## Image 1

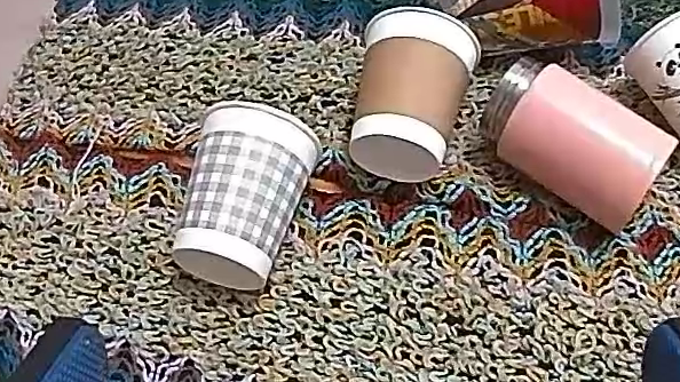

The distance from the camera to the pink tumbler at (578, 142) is 370 mm.
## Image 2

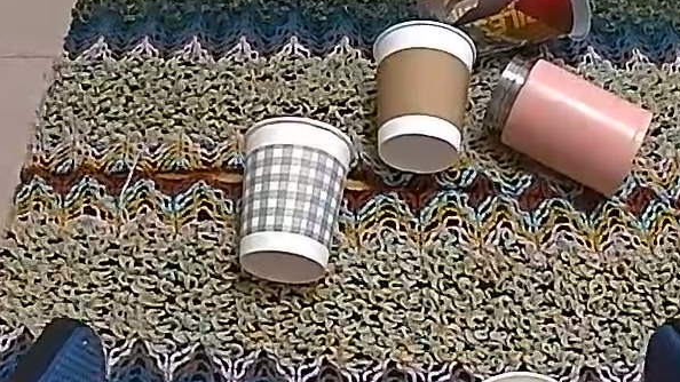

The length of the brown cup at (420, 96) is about 101 mm.
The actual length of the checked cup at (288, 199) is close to 101 mm.
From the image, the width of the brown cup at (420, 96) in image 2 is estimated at 60 mm.
